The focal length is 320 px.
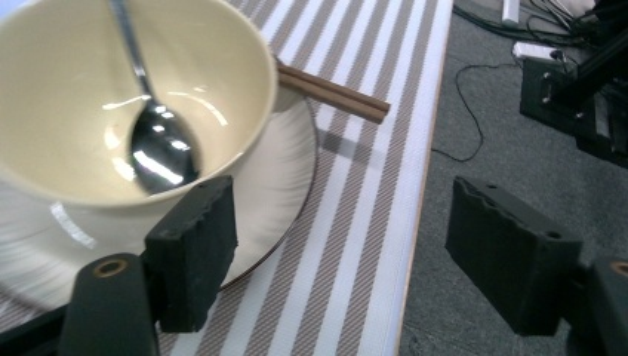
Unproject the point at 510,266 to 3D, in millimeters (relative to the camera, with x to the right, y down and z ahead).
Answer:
(46, 20, 74)

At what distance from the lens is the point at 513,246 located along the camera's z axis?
0.073m

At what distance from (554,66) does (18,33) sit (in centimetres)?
170.9

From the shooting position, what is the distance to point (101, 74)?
181mm

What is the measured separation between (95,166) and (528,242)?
20.0cm

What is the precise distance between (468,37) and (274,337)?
151.2cm

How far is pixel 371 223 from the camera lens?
8.10 inches

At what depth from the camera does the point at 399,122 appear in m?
0.245

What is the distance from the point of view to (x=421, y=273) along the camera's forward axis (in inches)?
34.58

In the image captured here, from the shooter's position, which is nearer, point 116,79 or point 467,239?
point 467,239

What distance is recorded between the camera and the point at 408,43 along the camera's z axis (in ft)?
0.932

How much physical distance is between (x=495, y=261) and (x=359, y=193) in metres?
0.136

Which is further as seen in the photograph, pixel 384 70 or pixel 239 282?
pixel 384 70

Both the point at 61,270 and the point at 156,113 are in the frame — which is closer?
the point at 61,270

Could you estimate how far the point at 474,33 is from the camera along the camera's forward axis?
1.361 meters

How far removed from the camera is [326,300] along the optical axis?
0.593 ft

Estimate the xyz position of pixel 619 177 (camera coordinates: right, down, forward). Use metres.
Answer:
(1.121, -0.003, 1.163)
